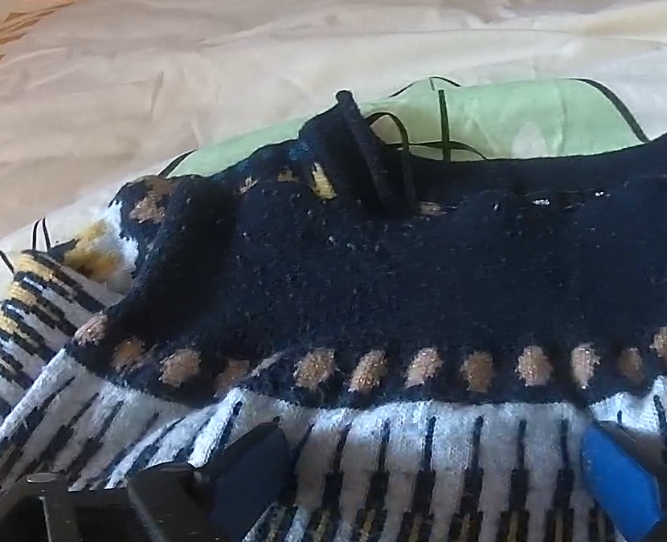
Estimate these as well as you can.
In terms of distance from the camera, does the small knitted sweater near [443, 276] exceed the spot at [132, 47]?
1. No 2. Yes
1.
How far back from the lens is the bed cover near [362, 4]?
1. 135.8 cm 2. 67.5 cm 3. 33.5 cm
3.
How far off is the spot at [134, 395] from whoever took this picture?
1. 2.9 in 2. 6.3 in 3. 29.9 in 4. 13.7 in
2.
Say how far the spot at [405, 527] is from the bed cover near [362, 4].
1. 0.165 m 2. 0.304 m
2.
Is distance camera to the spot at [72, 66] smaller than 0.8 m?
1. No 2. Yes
2.
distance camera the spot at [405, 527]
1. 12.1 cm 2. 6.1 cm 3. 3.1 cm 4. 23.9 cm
1.
